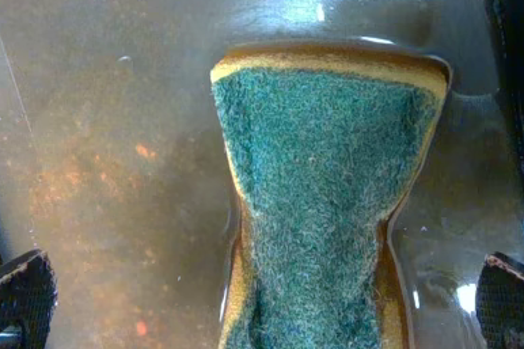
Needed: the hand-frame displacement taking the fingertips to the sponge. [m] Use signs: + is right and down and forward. [0.014, -0.032, 0.016]
